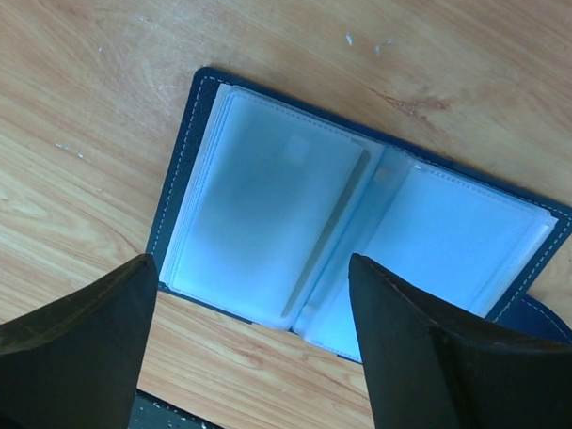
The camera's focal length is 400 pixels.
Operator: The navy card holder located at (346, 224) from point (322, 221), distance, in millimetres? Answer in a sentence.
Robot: Measured in 3D, the distance from the navy card holder located at (346, 224) to point (322, 221) is 10 millimeters.
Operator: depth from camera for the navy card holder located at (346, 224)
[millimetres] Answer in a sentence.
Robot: The depth at the navy card holder located at (346, 224) is 166 millimeters.
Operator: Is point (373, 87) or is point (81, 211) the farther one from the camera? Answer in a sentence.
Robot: Ranking point (373, 87) and point (81, 211) by depth, the farther comes out as point (81, 211).
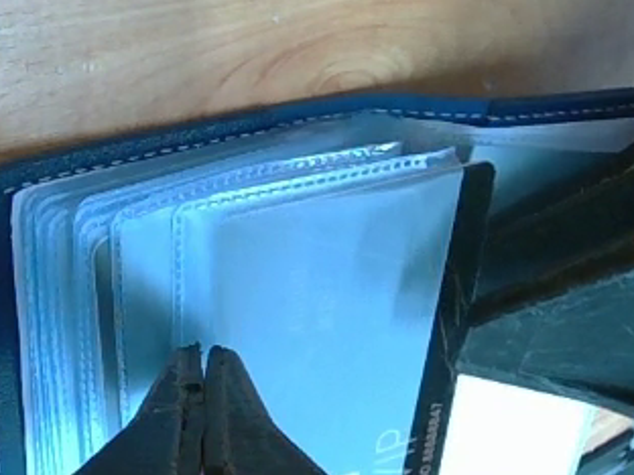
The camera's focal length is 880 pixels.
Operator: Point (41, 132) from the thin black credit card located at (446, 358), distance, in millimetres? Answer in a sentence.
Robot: Measured in 3D, the distance from point (41, 132) to the thin black credit card located at (446, 358) is 93 millimeters.
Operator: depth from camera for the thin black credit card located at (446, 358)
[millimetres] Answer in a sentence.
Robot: The depth at the thin black credit card located at (446, 358) is 179 millimeters.
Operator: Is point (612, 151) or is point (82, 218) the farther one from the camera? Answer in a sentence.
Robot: Ranking point (612, 151) and point (82, 218) by depth, the farther comes out as point (612, 151).
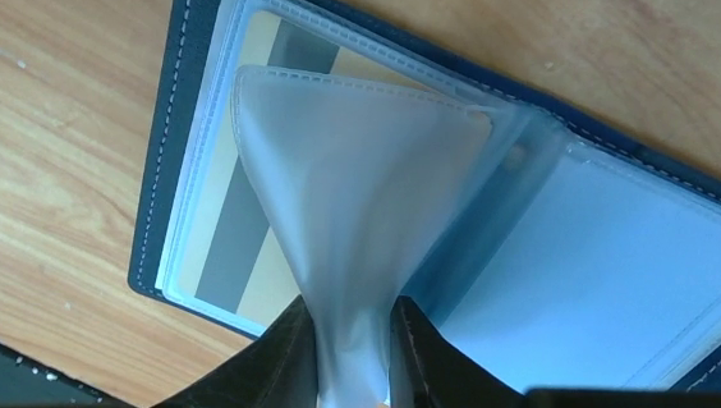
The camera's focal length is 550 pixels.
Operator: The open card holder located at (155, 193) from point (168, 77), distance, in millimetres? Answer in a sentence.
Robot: Measured in 3D, the distance from the open card holder located at (155, 193) to point (168, 77) is 35 millimeters.
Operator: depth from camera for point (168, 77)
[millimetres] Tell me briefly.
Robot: The depth at point (168, 77) is 132 millimeters.
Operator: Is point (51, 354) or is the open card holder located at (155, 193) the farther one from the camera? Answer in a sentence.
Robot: Ranking point (51, 354) and the open card holder located at (155, 193) by depth, the farther comes out as point (51, 354).
